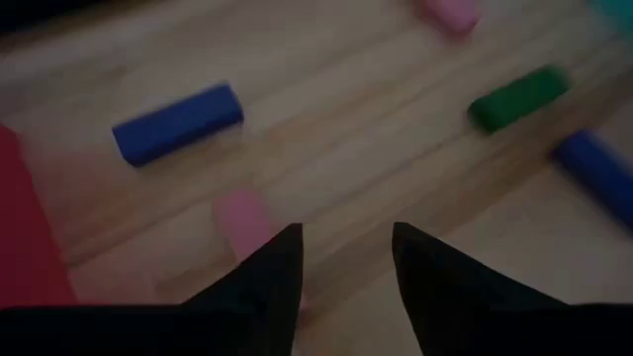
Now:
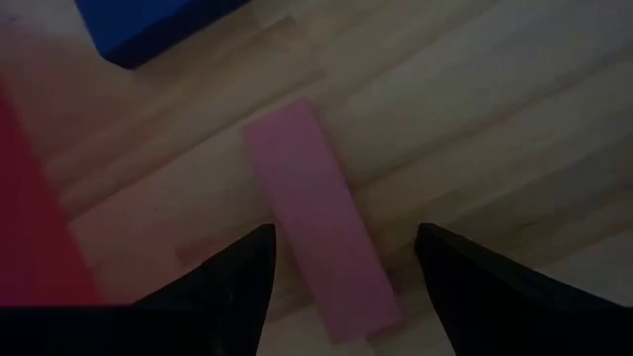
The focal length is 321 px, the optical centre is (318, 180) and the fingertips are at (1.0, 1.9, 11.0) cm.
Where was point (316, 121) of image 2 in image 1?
[259, 195]
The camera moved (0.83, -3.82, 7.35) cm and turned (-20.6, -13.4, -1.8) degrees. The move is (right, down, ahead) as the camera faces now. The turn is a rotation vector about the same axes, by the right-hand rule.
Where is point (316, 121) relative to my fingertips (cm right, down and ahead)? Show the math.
In image 1: (259, 195)
Lens distortion: small
Without the rotation = (259, 195) rotated by (20.6, 13.4, 1.8) degrees = (336, 76)
Disparity in y = 76 - 121 = -45 px
Pixels from centre = 76 - 180 = -104 px
Depth = (focal length * move down - pixels from centre * move ahead) / disparity = (321 * (-3.82) - (-104) * 7.35) / (-45) = (-1226.22 - (-764.4)) / (-45) = -461.82 / (-45) = 10.3 cm
Right of the camera = (x - centre x) * depth / focal length = (316 - 318) * 10.3 / 321 = -0.1 cm
Down from the camera = (y - centre y) * depth / focal length = (121 - 180) * 10.3 / 321 = -1.9 cm
From the fingertips = (right, down, depth) - fingertips = (-0.1, -1.9, 10.3) - (1.0, 1.9, 11.0) = (-1.1, -3.8, -0.7) cm
Between the fingers? no
